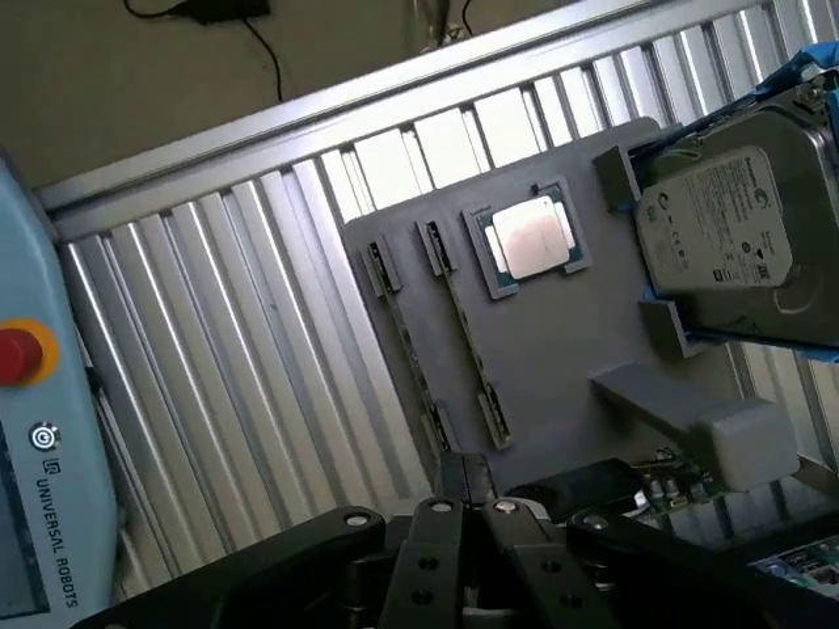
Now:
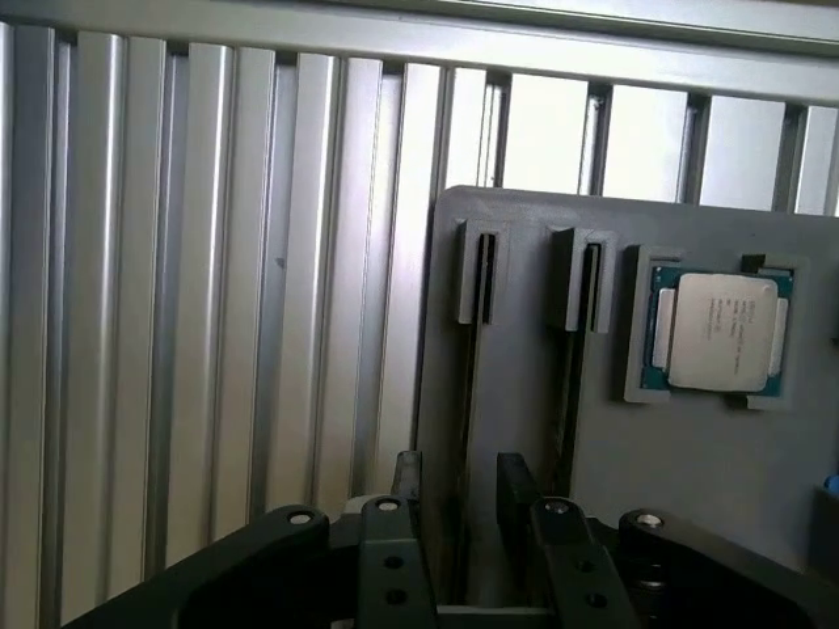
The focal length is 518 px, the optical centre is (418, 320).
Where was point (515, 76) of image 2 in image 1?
[356, 144]
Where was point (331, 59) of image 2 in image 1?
[250, 183]
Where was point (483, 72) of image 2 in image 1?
[336, 150]
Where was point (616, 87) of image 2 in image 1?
[416, 123]
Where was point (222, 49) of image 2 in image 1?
[189, 204]
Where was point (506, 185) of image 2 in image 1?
[378, 207]
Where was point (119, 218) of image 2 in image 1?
[175, 320]
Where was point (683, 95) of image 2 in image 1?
[456, 109]
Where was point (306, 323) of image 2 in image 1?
[301, 333]
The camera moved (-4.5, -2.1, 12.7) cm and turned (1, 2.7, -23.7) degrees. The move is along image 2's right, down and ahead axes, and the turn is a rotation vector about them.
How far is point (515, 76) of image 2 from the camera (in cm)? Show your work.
Same point in image 1: (356, 144)
Lens distortion: small
Without the rotation = (356, 144) rotated by (-1, -2.7, 23.7) degrees = (406, 138)
Parallax in x = 406 − 515 = -109 px
Pixels from centre = 406 − 418 = -12 px
Depth = (focal length × move right − pixels from centre × move ahead) ÷ parallax = (518 × (-4.5) − (-12) × 12.7) ÷ (-109) = (-2331 − (-152.4)) ÷ (-109) = -2178.6 ÷ (-109) = 20.0 cm
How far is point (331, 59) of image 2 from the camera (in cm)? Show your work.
Same point in image 1: (250, 183)
Lens distortion: small
Without the rotation = (250, 183) rotated by (-1, -2.7, 23.7) degrees = (293, 129)
Parallax in y = 129 − 59 = 70 px
Pixels from centre = 129 − 320 = -191 px
Depth = (focal length × move down − pixels from centre × move ahead) ÷ parallax = (518 × (-2.1) − (-191) × 12.7) ÷ 70 = (-1087.8 − (-2425.7)) ÷ 70 = 1337.9 ÷ 70 = 19.1 cm
